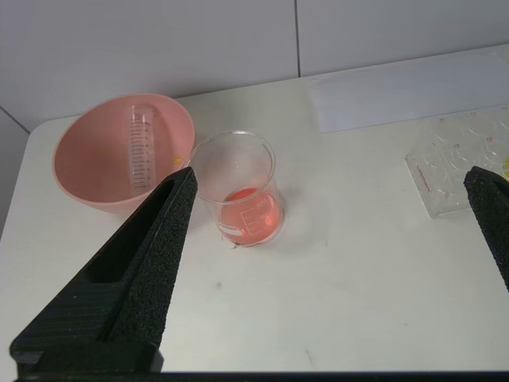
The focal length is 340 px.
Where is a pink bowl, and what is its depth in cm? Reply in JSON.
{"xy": [83, 158], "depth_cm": 39.0}
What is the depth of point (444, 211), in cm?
39.2
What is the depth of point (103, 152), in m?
0.41
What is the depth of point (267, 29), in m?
0.44
